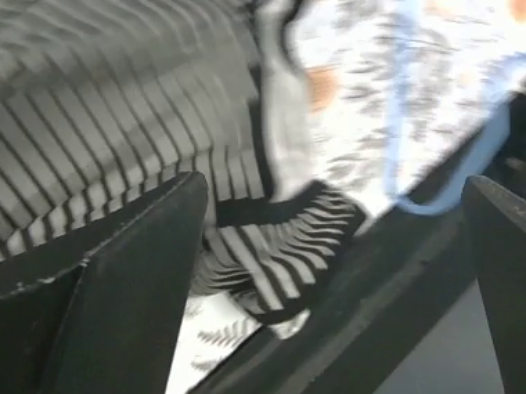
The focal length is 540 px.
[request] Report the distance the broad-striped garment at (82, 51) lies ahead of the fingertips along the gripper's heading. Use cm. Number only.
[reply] 9.6
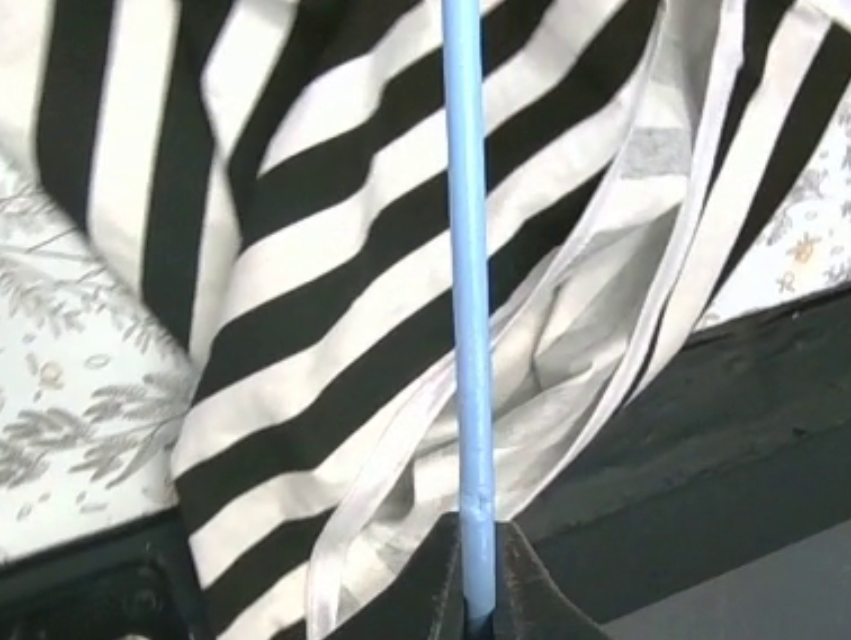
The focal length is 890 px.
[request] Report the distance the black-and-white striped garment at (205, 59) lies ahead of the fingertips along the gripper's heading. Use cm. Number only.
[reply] 20.7
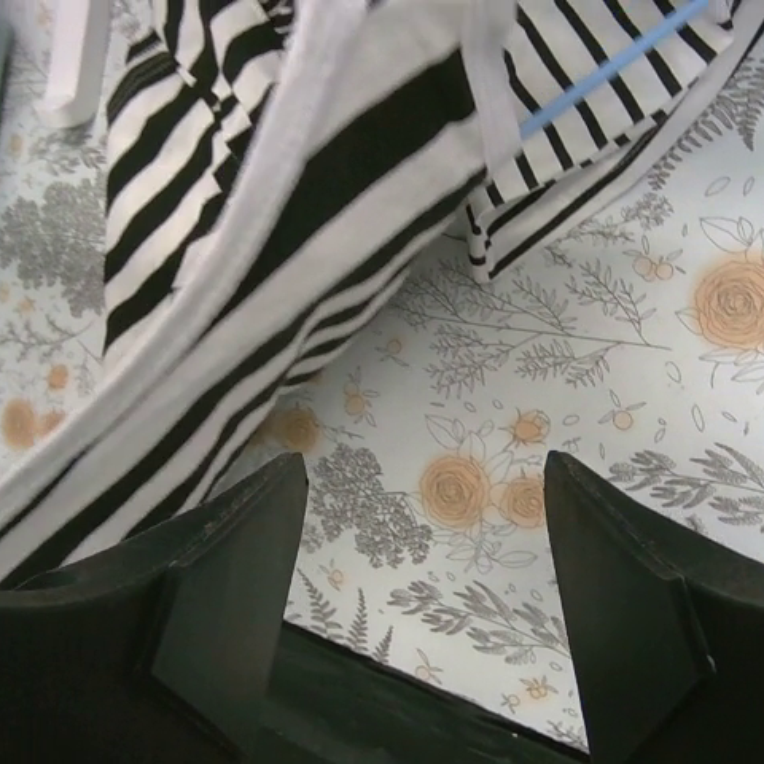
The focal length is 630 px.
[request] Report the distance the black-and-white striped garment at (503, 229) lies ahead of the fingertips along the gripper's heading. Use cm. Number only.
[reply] 18.3
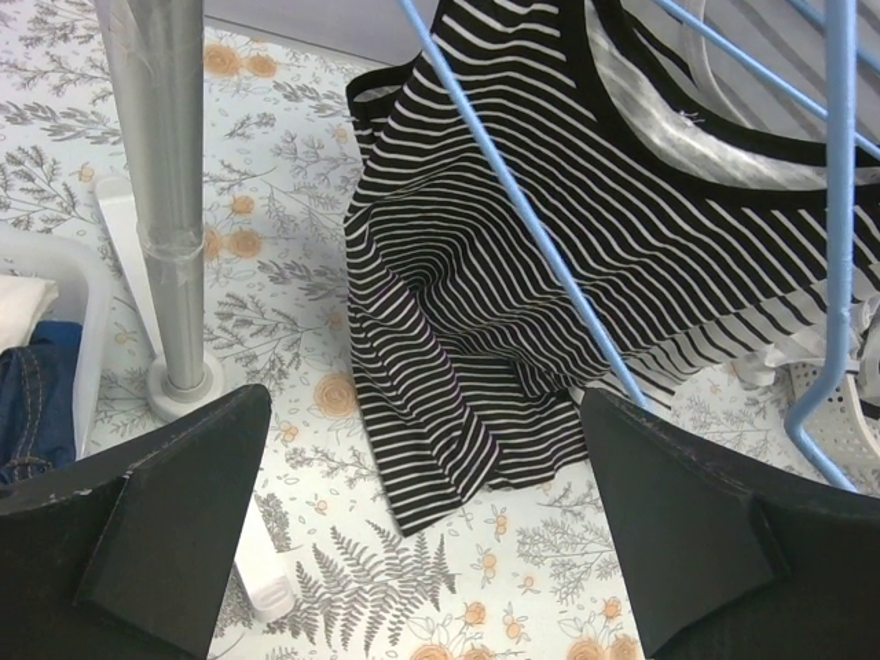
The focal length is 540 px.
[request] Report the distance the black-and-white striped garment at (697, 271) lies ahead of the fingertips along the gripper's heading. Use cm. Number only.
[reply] 15.3
